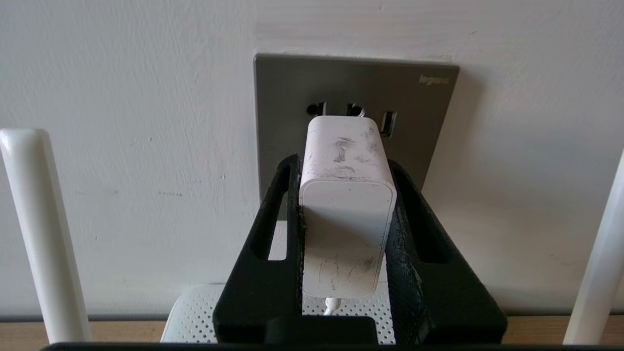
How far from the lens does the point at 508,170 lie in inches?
7.11

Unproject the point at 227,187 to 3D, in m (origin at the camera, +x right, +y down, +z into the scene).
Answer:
(-0.047, 0.005, 0.177)

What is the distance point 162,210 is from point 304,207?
0.396 feet

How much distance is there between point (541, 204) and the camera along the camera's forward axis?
0.639ft

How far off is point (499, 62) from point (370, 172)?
101 millimetres

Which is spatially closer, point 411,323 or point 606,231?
point 411,323

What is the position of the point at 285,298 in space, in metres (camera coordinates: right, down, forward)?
(-0.006, 0.026, 0.068)

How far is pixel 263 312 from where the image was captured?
0.07 meters

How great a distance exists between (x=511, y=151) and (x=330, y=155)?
4.91 inches

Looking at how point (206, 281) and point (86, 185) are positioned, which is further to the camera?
point (206, 281)

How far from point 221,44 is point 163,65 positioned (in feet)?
0.09

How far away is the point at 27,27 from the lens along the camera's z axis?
13.1 cm

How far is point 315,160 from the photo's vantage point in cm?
10.3

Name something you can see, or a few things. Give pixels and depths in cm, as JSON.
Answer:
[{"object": "dark grey wall socket", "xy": [292, 92], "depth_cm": 13.9}, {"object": "small white cube-shaped adapter", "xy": [347, 214], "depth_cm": 10.0}]

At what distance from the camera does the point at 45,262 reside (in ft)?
0.40

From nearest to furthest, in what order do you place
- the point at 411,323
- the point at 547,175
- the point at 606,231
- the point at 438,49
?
1. the point at 411,323
2. the point at 606,231
3. the point at 438,49
4. the point at 547,175

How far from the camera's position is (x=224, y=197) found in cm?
18.0

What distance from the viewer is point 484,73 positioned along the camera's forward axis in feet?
0.49
